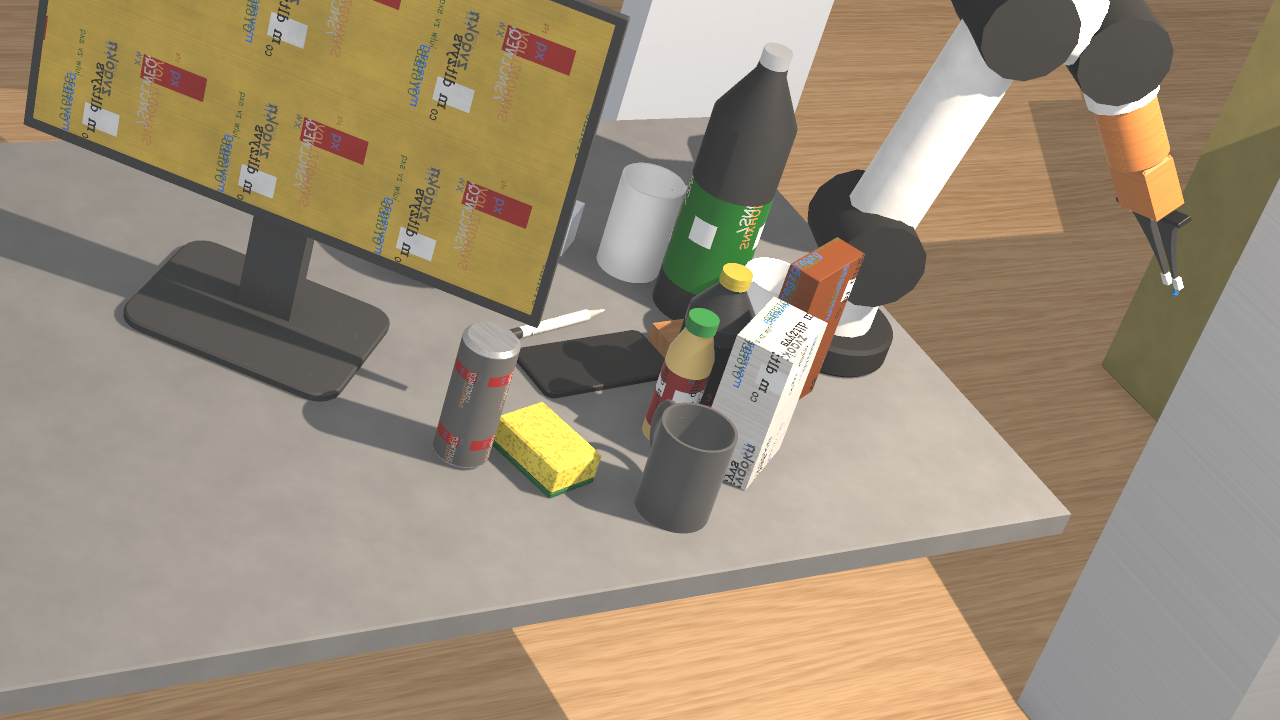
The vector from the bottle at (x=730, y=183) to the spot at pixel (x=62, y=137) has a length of 0.65 metres.
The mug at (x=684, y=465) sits 2.00 metres from the camera.
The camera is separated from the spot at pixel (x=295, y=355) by 2.10 metres.
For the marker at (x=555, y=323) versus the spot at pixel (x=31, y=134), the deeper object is the spot at pixel (x=31, y=134).
